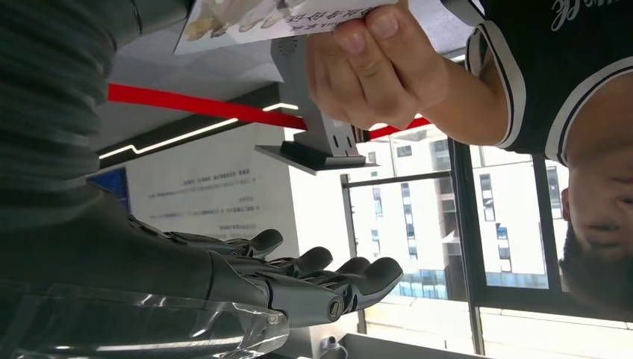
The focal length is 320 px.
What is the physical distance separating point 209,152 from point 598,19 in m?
3.713

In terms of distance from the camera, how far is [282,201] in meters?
3.320

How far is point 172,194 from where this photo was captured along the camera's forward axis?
4.148 m

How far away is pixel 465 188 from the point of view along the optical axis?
3.302 metres

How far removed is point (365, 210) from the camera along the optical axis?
160.59 inches

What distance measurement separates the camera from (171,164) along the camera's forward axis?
4.166 m

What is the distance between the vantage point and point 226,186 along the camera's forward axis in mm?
3691

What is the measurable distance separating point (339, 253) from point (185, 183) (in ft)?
6.885

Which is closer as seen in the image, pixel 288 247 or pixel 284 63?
pixel 284 63

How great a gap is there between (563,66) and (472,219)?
294.9cm

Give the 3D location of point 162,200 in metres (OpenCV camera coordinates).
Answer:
(-2.028, 0.223, 4.247)

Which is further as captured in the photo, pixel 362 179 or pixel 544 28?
pixel 362 179

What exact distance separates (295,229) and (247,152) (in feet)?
3.352

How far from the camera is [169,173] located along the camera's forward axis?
4.185m

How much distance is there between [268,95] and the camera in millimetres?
3590

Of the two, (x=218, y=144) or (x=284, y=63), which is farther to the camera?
(x=218, y=144)

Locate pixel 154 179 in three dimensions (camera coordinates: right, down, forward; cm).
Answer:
(-218.1, -6.6, 433.2)
